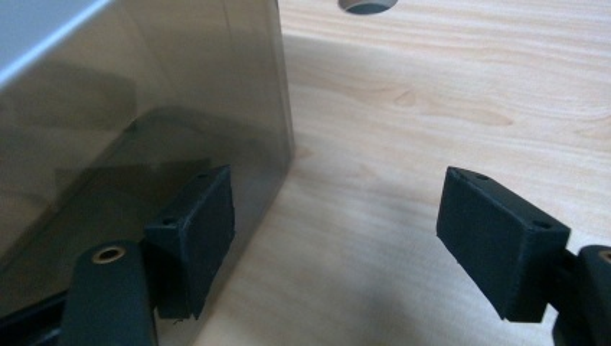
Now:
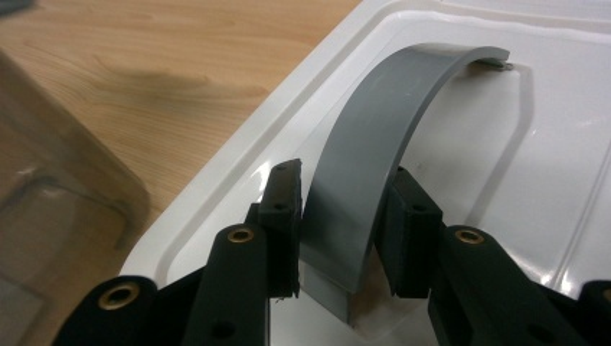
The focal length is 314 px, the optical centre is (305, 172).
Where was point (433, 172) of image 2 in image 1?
hidden
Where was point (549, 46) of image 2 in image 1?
out of view
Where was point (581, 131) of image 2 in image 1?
out of view
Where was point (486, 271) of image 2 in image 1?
on the gripper
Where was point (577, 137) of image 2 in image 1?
out of view
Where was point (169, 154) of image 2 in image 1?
hidden
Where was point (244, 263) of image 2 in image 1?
on the gripper
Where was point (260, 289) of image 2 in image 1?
on the gripper
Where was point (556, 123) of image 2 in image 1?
out of view
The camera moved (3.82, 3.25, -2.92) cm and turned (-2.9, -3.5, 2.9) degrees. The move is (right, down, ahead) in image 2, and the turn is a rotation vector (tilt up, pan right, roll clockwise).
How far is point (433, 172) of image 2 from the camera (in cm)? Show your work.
Same point in image 1: hidden, so can't triangulate
Depth ≈ 14.7 cm
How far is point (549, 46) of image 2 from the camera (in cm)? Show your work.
Same point in image 1: out of view, so can't triangulate
Depth ≈ 17.4 cm
